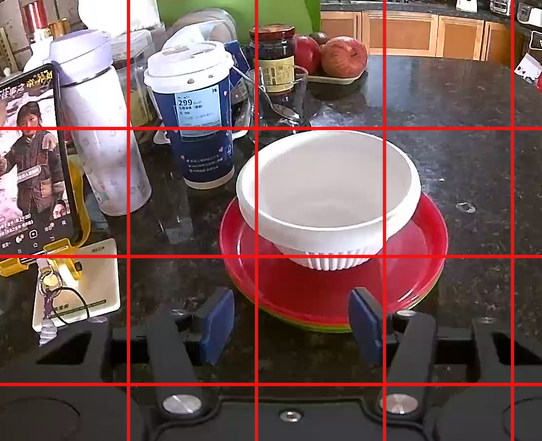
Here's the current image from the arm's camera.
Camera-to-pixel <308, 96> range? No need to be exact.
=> Around 574 millimeters.
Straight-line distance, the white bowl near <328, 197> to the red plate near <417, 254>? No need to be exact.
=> Around 89 millimeters.
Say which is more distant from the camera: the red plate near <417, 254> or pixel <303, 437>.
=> The red plate near <417, 254>.
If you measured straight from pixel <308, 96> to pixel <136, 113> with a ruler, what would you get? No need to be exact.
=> Around 275 millimeters.
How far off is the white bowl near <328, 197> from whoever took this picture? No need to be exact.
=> Around 299 millimeters.
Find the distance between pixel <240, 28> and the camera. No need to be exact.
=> Around 724 millimeters.
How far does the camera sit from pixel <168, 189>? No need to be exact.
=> Around 413 millimeters.
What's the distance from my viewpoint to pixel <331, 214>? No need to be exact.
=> Around 293 millimeters.
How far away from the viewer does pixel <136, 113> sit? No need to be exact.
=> Around 463 millimeters.
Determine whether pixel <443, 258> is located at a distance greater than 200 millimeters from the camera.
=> Yes.
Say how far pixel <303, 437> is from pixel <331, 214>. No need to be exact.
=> Around 247 millimeters.
